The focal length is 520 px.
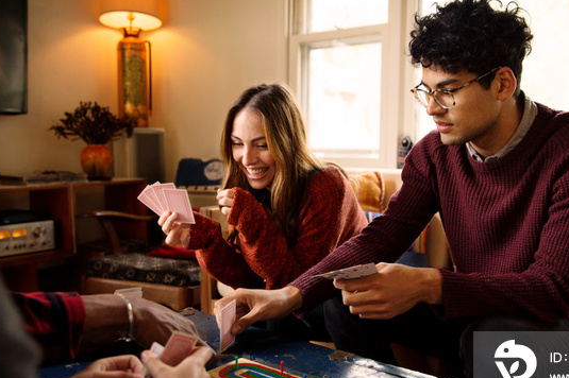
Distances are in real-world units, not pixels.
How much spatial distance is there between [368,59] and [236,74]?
3.36 ft

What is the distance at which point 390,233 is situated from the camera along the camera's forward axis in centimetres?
166

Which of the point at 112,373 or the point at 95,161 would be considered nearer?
the point at 112,373

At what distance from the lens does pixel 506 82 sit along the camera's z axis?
1495 mm

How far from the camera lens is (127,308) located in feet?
3.57

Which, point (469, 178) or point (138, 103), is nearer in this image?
point (469, 178)

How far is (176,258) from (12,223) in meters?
0.95

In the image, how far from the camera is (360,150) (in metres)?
3.33

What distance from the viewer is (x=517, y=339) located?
119cm

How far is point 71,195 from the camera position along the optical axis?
3.24 m

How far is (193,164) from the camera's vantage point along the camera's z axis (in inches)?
140

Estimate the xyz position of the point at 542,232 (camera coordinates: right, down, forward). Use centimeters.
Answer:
(68, 11, 133)

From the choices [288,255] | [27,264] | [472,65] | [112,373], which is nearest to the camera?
[112,373]

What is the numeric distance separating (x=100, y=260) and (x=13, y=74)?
4.82 feet

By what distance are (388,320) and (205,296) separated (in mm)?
1287

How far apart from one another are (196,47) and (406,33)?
5.54 feet

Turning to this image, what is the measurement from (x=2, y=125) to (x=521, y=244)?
334cm

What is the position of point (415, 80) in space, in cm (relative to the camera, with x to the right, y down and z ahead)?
(77, -64, 303)

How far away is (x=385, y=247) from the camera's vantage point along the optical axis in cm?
164

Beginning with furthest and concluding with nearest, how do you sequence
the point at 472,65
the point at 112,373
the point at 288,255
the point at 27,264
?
the point at 27,264 → the point at 288,255 → the point at 472,65 → the point at 112,373

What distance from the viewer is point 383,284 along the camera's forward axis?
120 centimetres

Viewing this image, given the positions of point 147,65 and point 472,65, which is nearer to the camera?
point 472,65

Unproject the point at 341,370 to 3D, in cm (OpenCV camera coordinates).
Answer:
(13, 40, 111)
